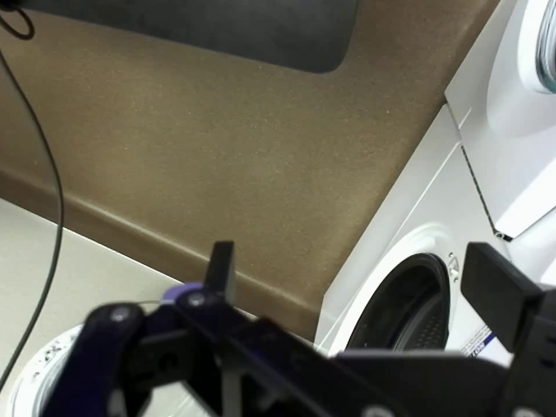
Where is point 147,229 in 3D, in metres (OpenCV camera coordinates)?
(-0.410, 0.065, 1.323)

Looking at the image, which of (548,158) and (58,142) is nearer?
(548,158)

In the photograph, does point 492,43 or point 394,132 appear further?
point 394,132

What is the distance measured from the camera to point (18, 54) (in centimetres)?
115.2

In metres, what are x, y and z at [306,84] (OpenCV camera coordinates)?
(0.066, -0.294, 1.014)

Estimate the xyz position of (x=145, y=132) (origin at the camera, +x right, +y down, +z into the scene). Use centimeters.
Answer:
(-36.8, -21.1, 116.9)

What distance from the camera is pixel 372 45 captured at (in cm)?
94.6

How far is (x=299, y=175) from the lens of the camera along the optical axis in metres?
1.128

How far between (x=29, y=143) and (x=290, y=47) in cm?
121.8

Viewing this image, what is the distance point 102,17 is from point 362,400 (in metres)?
0.381

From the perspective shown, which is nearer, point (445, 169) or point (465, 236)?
point (465, 236)

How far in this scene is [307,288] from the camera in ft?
4.225

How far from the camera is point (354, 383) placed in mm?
76

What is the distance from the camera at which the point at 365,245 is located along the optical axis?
1068 mm

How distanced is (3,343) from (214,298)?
3.663 feet

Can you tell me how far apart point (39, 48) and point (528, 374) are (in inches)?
52.53

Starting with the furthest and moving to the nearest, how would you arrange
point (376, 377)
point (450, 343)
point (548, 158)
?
point (450, 343)
point (548, 158)
point (376, 377)

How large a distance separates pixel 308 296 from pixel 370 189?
0.404 metres

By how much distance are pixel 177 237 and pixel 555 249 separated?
3.656 ft

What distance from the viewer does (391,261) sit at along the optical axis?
2.664ft

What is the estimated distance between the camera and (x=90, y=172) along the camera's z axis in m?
1.279

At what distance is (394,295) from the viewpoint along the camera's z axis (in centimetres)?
81.7

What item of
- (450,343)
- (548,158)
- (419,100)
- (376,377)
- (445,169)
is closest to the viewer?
(376,377)
